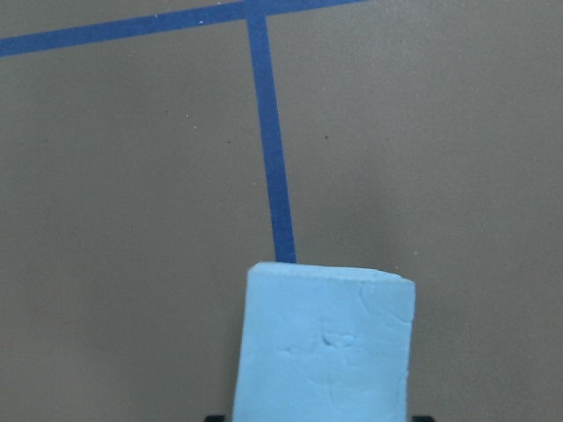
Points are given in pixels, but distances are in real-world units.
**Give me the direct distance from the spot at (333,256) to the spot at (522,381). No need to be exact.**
About 0.11 m.

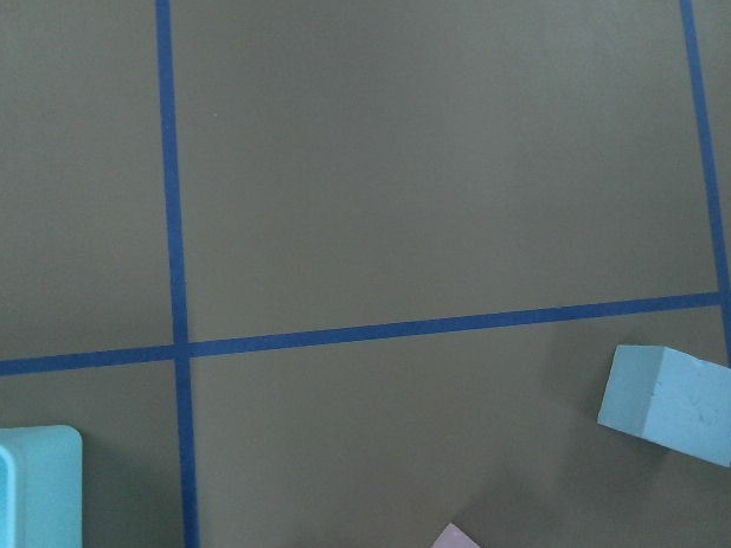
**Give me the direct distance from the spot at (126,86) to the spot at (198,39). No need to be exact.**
About 0.06 m.

